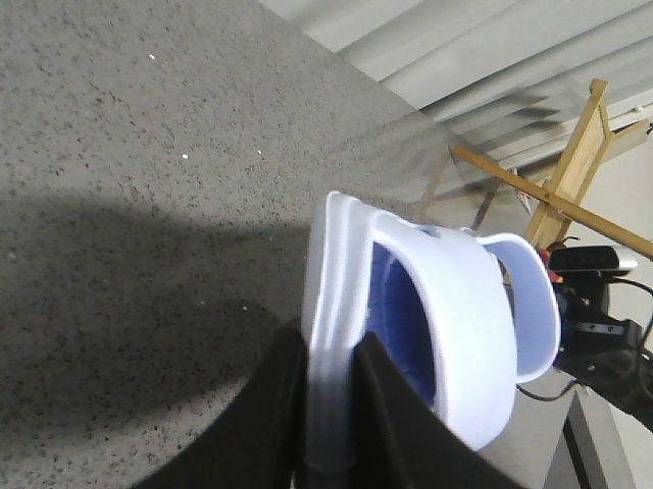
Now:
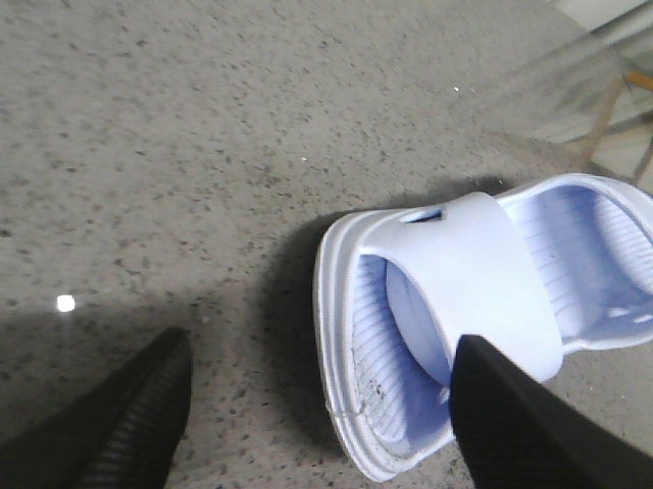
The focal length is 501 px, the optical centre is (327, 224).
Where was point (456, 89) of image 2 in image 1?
[260, 154]
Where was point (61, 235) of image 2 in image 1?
out of view
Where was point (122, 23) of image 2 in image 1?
out of view
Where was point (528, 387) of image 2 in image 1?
on the gripper
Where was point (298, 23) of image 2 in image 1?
[62, 81]
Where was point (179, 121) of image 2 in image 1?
out of view
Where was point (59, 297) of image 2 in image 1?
out of view
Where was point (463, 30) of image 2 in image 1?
[276, 100]
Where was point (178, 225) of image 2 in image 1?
out of view
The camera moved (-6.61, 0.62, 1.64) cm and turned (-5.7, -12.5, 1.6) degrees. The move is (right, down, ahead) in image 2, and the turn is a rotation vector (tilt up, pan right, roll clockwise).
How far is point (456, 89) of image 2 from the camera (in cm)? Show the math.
Match in image 1: (260, 154)
Lens distortion: small
With the camera's turn undone = (260, 154) rotated by (5.7, 12.5, -1.6) degrees = (367, 103)
Shift in x = 367 - 456 = -89 px
Pixels from centre = 367 - 327 = 40 px
Depth = (focal length * move right - pixels from centre * move ahead) / shift = (501 * (-6.61) - 40 * 1.64) / (-89) = (-3311.61 - 65.6) / (-89) = -3377.21 / (-89) = 37.9 cm
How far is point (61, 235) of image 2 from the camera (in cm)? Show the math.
Match in image 1: out of view, so can't triangulate
Depth by eye ≈ 15.3 cm
